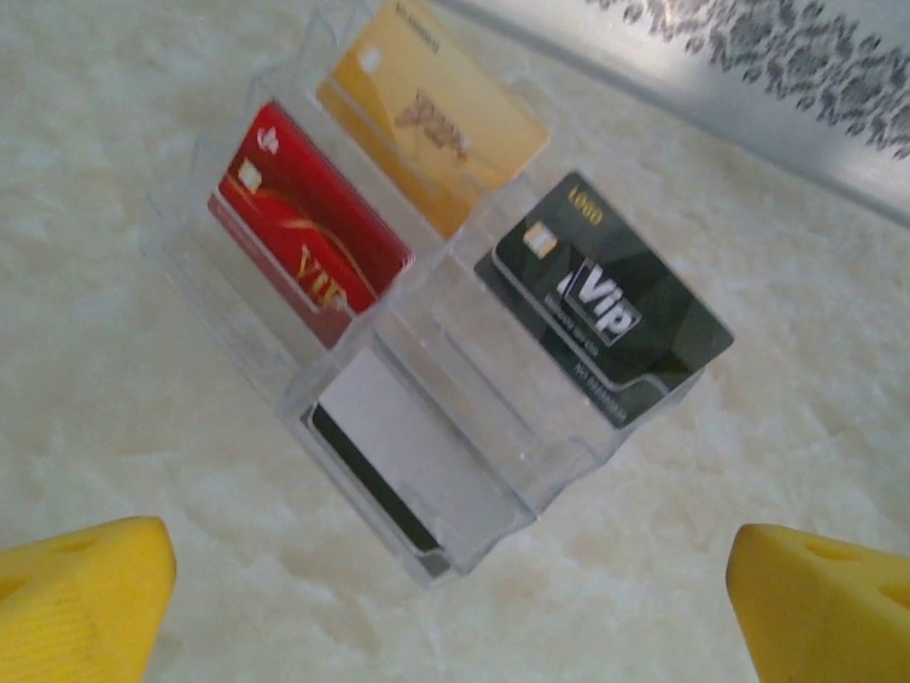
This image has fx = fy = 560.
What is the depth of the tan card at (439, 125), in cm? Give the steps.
Actual span ~ 8.3 cm
Opposite edges: (355, 39), (498, 186)
Span in the image = sqrt((498 - 355)**2 + (186 - 39)**2) = 205 px
Distance from the camera = focal length * actual span / span in the image = 560 * 8.3 / 205 = 22.7 cm
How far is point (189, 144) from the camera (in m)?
0.281
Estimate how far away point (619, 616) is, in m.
0.255
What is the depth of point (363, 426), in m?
0.220
